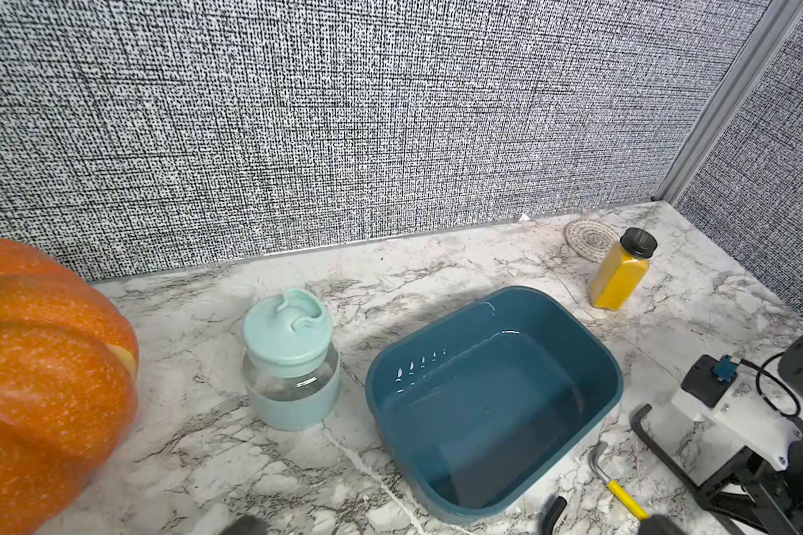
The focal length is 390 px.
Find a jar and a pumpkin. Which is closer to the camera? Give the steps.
Jar: pixel (292, 359), depth ≈ 28.7 cm
Pumpkin: pixel (8, 349), depth ≈ 22.1 cm
Compare the depths: 22.1 < 28.7
Closer to the camera: pumpkin
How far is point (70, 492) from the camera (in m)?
0.248
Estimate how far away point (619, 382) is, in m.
0.381
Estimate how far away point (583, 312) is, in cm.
52.6
